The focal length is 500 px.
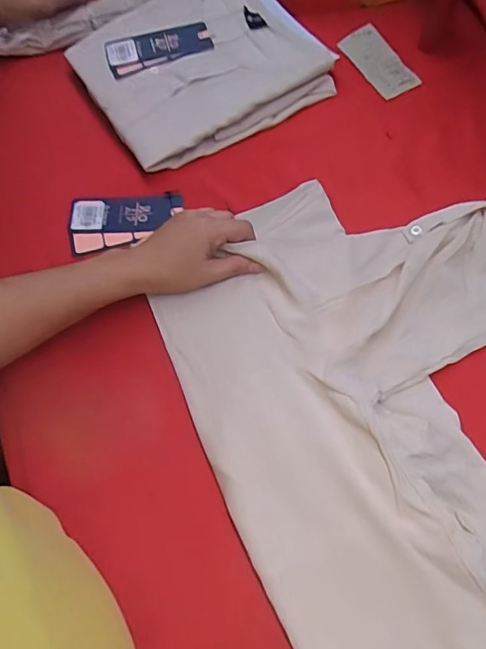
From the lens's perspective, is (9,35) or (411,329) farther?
(9,35)

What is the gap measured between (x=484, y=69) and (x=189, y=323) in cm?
45.5

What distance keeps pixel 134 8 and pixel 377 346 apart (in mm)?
501

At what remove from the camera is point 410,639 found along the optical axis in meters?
0.346

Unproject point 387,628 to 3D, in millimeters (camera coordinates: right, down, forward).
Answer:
(103, 217, 349)

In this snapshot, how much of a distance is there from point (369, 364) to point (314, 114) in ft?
1.029

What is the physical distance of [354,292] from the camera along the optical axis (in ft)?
1.483

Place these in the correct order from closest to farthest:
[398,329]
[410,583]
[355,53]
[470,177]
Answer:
[410,583], [398,329], [470,177], [355,53]

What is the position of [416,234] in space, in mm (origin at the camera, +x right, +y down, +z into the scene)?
(170, -88, 487)

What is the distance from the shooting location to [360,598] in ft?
1.165

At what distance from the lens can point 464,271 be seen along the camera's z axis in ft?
1.521

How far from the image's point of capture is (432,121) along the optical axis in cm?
56.2

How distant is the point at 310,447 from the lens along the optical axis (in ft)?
1.274

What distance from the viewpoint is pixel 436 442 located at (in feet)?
1.280

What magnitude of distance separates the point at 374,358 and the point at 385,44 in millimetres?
409

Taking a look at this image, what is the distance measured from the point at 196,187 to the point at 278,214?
0.336 feet

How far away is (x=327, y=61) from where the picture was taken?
1.866 ft

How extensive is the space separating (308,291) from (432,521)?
21.8cm

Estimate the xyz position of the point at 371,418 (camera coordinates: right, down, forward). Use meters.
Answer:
(0.101, 0.074, 0.388)

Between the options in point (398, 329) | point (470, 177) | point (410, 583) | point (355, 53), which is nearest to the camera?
point (410, 583)

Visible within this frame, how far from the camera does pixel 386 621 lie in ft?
1.148

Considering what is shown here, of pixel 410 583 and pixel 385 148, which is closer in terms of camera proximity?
pixel 410 583

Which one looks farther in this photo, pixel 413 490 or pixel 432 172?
pixel 432 172
